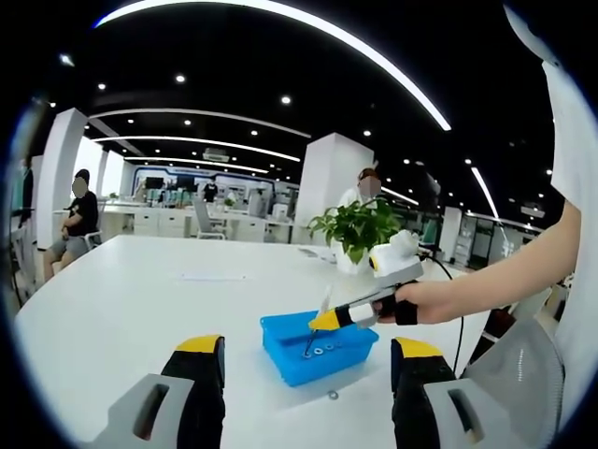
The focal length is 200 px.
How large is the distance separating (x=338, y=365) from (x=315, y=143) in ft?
12.836

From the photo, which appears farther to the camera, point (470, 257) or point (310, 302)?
point (470, 257)

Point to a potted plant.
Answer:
(361, 224)

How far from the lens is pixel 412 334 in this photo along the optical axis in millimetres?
392

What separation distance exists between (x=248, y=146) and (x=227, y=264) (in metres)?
4.641

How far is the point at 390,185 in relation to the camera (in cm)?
478.3

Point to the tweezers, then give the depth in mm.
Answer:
(310, 341), 329 mm

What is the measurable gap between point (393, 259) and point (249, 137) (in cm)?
495.7

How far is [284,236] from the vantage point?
421.8cm

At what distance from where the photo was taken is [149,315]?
0.278 meters

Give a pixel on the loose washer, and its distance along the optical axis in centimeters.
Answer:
(334, 394), 21.7 centimeters

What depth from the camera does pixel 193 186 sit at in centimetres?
451.9

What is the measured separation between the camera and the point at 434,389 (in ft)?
0.161

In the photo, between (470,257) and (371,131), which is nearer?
(371,131)

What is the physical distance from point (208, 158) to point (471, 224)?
7.646m

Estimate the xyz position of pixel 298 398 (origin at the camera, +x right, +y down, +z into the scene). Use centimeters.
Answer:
(-1.5, 20.6, 20.2)

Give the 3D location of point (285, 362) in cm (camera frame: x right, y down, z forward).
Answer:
(-3.1, 15.4, 22.2)

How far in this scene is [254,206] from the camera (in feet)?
10.882

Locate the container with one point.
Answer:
(290, 354)

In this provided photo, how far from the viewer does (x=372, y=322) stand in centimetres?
25.2

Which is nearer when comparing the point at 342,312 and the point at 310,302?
the point at 342,312
